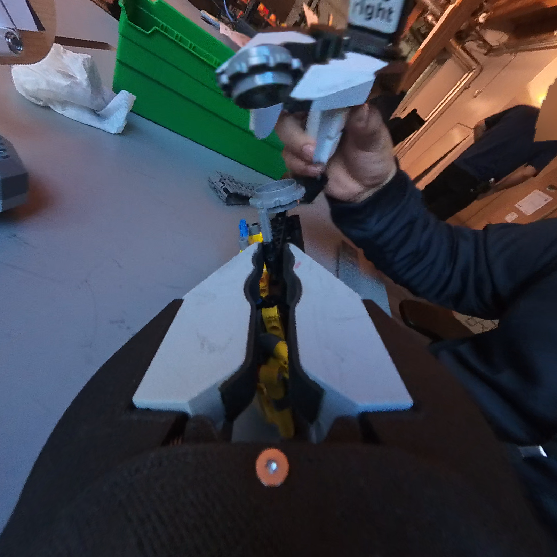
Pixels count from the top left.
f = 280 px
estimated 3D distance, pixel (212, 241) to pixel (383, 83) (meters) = 0.194
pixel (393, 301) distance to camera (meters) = 1.204
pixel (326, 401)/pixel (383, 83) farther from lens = pixel (383, 83)
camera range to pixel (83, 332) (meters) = 0.165
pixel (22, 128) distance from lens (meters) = 0.236
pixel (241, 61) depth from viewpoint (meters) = 0.114
